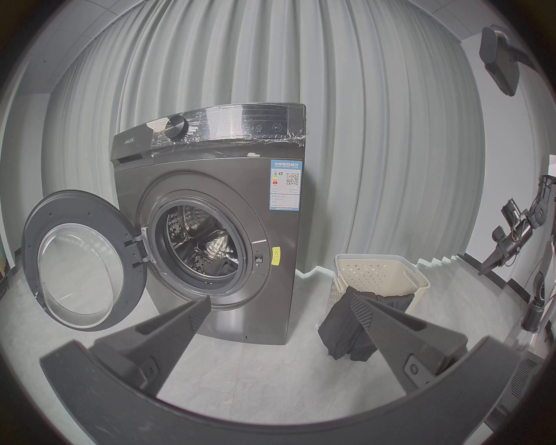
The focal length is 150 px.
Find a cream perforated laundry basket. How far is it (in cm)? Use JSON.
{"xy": [387, 275], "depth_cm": 63.9}
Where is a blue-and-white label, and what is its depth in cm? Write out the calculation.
Position in the image: (284, 172)
Opposite edges: (284, 210), (286, 160)
Apparent span = √((286 - 284)² + (210 - 160)²) = 50 px
Real span ≈ 10.9 cm
Depth = focal length · real span / apparent span = 150 · 10.9 / 50 = 32.7 cm
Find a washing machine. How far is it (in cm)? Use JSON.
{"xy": [209, 183], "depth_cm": 33.1}
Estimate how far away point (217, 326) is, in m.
0.496
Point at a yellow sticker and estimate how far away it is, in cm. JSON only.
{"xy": [275, 262], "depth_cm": 38.4}
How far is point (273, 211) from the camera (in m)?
0.341
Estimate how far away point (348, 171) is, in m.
0.825
